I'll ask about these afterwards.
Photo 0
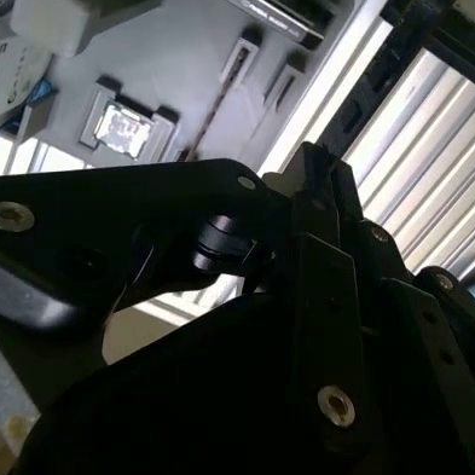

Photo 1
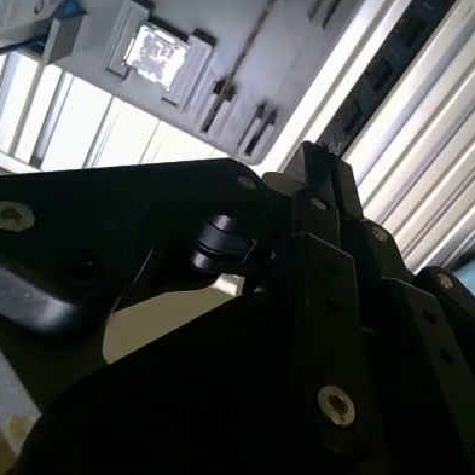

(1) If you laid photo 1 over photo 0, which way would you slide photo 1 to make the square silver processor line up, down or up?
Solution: down
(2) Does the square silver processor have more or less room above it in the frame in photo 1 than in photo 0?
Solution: less
